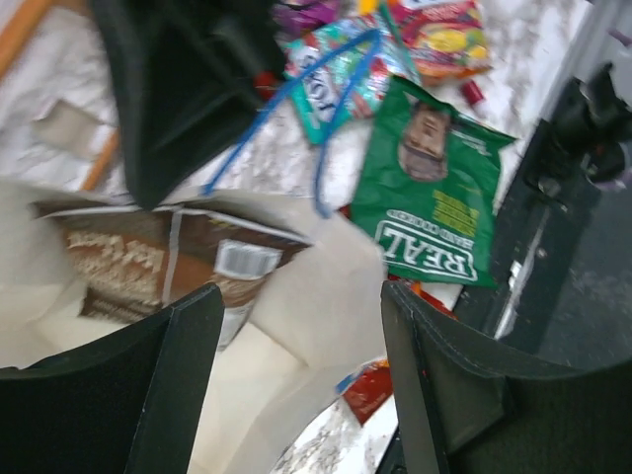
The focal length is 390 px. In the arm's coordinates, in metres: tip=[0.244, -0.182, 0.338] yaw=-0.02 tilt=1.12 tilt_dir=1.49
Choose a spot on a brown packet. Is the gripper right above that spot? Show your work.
Brown packet: pixel (139, 259)
Going straight down, the gripper lands at: (277, 321)
Gap right in the picture ~ -0.108 m
Gap up in the picture ~ 0.039 m
Picture right, in the arm's axes = (cos(yaw), sin(yaw)) = (cos(-0.02), sin(-0.02)) = (1.000, -0.020)
Picture up, in the arm's axes = (-sin(yaw), cos(yaw)) = (0.020, 1.000)
Move = gap right * picture right + gap up * picture up = -0.108 * (1.000, -0.020) + 0.039 * (0.020, 1.000) = (-0.107, 0.041) m
Target = tip + move = (0.244, -0.182) + (-0.107, 0.041) = (0.137, -0.141) m
Length of the move = sqrt((-0.107)**2 + 0.041**2) = 0.115 m
Lined up (within 0.02 m)? 0.115 >= 0.02, so no
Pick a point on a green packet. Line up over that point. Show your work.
Green packet: pixel (431, 173)
Going straight down, the gripper lands at: (277, 321)
Gap right in the picture ~ 0.192 m
Gap up in the picture ~ 0.185 m
Picture right, in the arm's axes = (cos(yaw), sin(yaw)) = (cos(-0.02), sin(-0.02)) = (1.000, -0.020)
Picture up, in the arm's axes = (-sin(yaw), cos(yaw)) = (0.020, 1.000)
Move = gap right * picture right + gap up * picture up = 0.192 * (1.000, -0.020) + 0.185 * (0.020, 1.000) = (0.196, 0.181) m
Target = tip + move = (0.244, -0.182) + (0.196, 0.181) = (0.440, -0.001) m
Length of the move = sqrt(0.196**2 + 0.181**2) = 0.267 m
Lined up before the move (within 0.02 m)? 0.267 >= 0.02, so no
